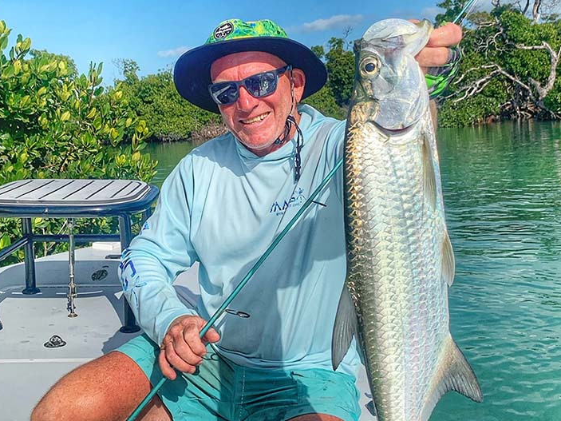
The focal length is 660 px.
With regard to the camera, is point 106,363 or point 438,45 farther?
point 106,363

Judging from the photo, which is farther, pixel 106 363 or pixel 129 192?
pixel 129 192

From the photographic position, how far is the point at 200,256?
2.89 meters

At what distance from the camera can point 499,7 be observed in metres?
41.5

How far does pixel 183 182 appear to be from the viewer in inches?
116

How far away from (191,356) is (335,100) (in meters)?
57.1

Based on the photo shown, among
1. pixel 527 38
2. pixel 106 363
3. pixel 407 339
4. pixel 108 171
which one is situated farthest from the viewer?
pixel 527 38

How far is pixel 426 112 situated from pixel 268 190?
1.10 m

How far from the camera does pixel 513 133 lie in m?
32.7

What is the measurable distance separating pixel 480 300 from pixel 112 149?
4.44 m

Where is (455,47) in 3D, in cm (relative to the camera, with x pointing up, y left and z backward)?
(54, -58, -220)

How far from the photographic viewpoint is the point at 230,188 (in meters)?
2.86

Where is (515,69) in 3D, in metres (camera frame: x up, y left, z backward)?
(9.71, -16.12, -45.34)

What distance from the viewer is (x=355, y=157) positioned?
180 centimetres

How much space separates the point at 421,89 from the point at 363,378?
188cm

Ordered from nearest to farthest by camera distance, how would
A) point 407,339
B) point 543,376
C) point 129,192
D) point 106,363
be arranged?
1. point 407,339
2. point 106,363
3. point 129,192
4. point 543,376

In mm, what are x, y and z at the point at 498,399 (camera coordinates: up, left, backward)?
(-1403, -1615, -4892)

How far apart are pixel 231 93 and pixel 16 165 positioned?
4223 mm

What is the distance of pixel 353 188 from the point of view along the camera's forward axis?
5.95 ft

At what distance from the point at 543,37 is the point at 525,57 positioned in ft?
5.57

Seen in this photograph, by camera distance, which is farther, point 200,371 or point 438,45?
point 200,371

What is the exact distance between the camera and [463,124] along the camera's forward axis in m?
47.5

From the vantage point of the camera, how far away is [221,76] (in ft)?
9.70
